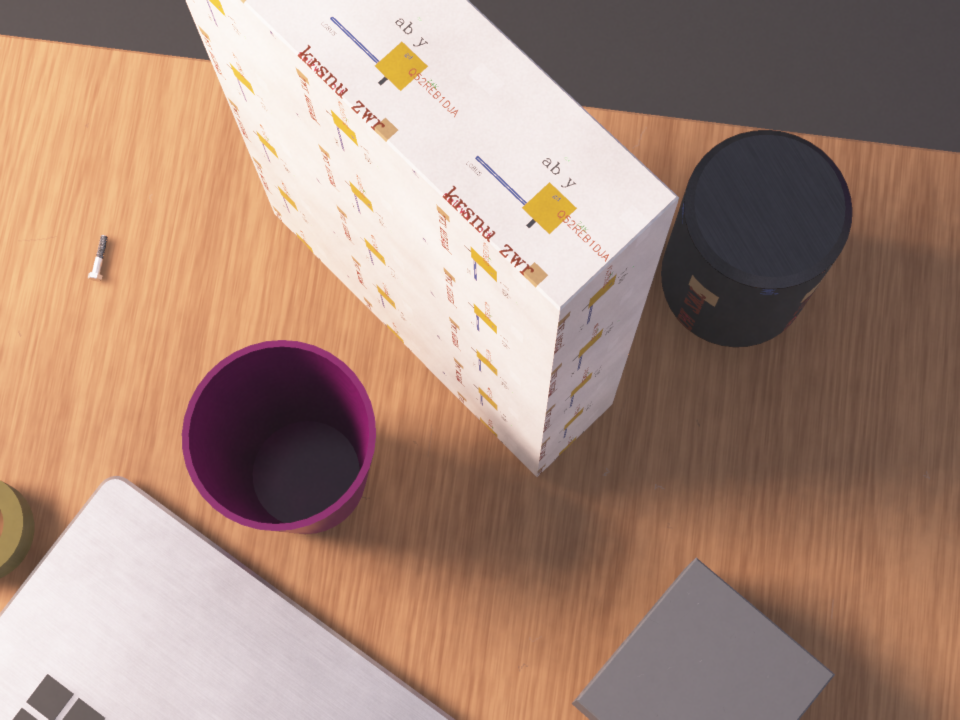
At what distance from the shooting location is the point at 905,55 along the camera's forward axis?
62.51 inches

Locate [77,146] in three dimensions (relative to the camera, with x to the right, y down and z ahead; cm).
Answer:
(-20.9, -11.1, 81.6)

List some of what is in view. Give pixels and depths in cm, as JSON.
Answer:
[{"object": "box", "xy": [704, 661], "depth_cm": 69.6}]

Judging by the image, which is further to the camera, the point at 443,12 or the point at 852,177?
the point at 852,177

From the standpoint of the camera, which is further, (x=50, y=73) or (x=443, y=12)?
(x=50, y=73)

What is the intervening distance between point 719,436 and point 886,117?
2.931ft

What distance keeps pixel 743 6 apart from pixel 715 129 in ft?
2.75

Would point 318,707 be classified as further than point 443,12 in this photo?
Yes

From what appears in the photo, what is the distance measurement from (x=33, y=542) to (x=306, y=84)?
34.3 centimetres

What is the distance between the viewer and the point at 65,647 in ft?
2.43

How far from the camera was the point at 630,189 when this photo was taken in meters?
0.49

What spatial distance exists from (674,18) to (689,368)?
35.25 inches

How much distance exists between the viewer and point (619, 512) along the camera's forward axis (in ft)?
2.51

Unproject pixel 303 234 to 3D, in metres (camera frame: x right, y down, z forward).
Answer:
(-0.088, -0.062, 0.779)

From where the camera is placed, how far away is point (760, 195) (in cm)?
68.8

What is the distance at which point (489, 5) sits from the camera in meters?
1.61

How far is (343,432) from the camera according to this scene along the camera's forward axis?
76.8 centimetres

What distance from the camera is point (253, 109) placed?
632mm
